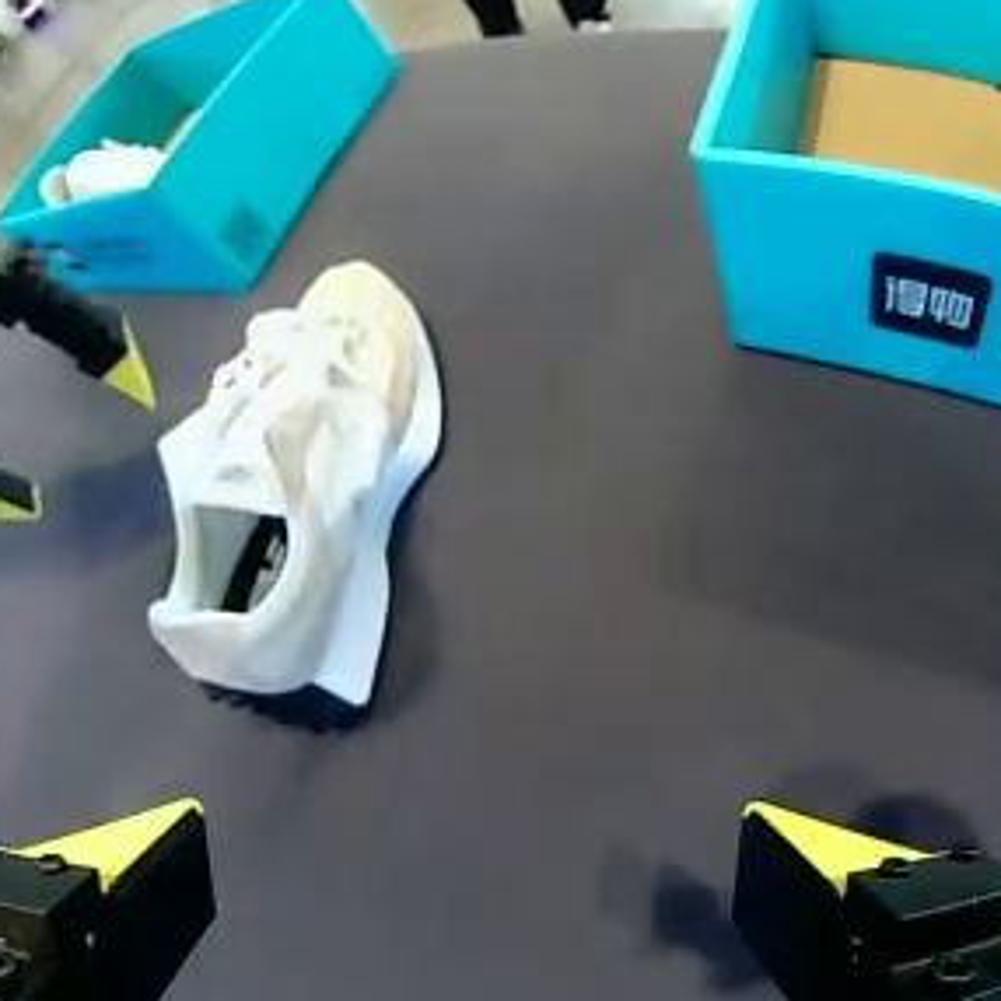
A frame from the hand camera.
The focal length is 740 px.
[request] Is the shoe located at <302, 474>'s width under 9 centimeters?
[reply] No
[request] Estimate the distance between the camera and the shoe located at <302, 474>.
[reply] 36.0 centimeters
